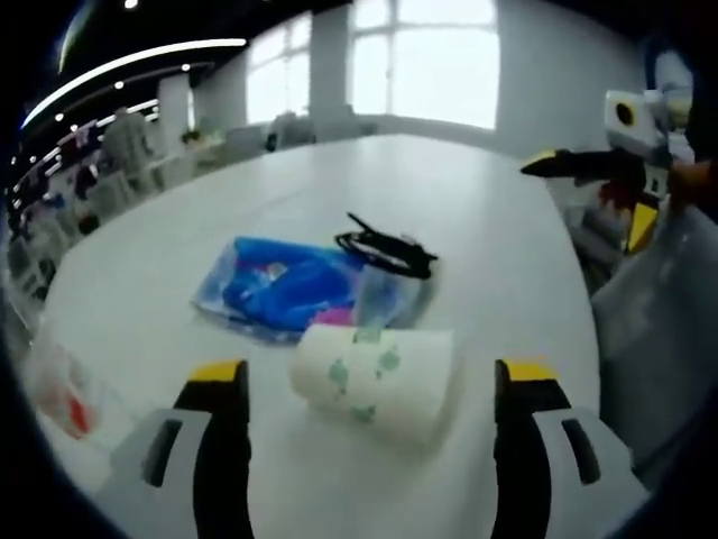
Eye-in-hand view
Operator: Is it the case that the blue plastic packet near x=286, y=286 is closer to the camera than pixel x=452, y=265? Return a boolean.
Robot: True
